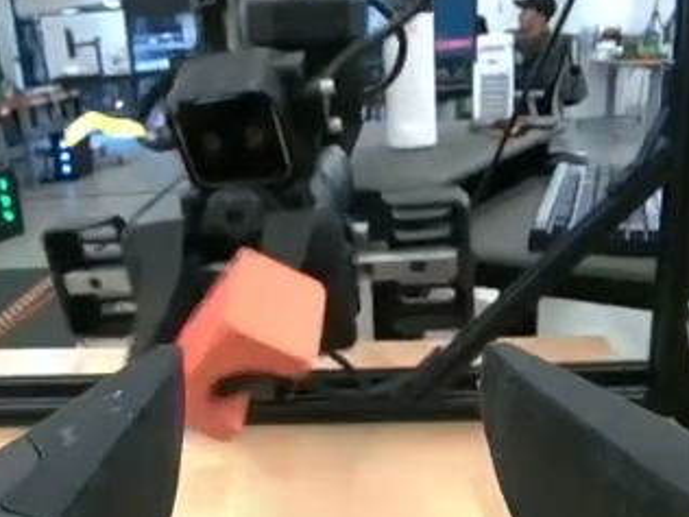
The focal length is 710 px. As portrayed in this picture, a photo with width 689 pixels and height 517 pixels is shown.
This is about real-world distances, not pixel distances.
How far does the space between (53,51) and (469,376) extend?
5.087 meters

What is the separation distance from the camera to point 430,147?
1139mm

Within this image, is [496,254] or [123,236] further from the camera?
[496,254]

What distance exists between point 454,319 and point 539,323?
55.5 centimetres

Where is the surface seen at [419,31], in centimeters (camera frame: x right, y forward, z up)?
(10.9, 107.8, 33.9)

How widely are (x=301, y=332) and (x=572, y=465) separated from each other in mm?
139

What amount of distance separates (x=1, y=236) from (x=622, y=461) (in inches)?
188.58

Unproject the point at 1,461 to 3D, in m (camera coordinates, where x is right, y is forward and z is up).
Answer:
(-0.034, 0.066, -0.020)

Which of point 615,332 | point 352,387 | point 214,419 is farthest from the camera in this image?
point 615,332

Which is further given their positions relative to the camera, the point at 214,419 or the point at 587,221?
the point at 587,221

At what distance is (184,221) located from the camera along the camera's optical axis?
1.006ft

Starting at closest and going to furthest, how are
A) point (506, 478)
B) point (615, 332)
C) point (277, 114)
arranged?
point (506, 478) → point (277, 114) → point (615, 332)

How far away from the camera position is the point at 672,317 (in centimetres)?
61.6

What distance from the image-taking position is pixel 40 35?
4.911 m

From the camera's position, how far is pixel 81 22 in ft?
16.224

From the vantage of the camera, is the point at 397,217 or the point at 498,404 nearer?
the point at 498,404

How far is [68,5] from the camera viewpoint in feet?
16.162

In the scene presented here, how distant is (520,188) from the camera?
44.98 inches

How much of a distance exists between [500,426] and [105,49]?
545.3cm

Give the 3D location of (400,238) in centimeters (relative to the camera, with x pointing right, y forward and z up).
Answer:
(2.2, 29.5, 0.8)

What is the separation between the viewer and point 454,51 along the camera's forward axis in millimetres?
1341

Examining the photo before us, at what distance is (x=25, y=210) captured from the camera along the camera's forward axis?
4732 millimetres

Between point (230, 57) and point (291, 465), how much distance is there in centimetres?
36.9
